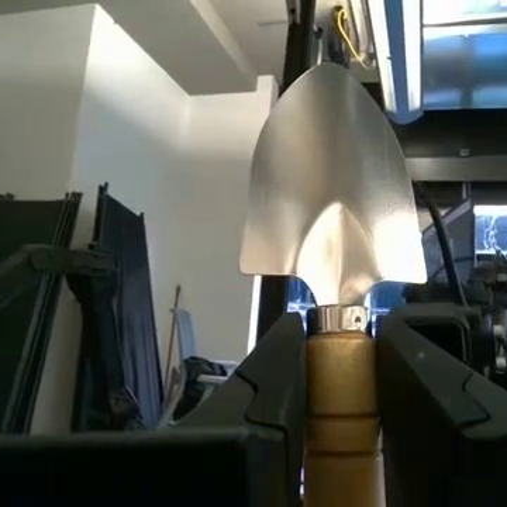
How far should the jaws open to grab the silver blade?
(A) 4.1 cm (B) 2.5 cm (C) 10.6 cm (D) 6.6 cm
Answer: (A)
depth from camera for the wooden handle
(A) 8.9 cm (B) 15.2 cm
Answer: (A)
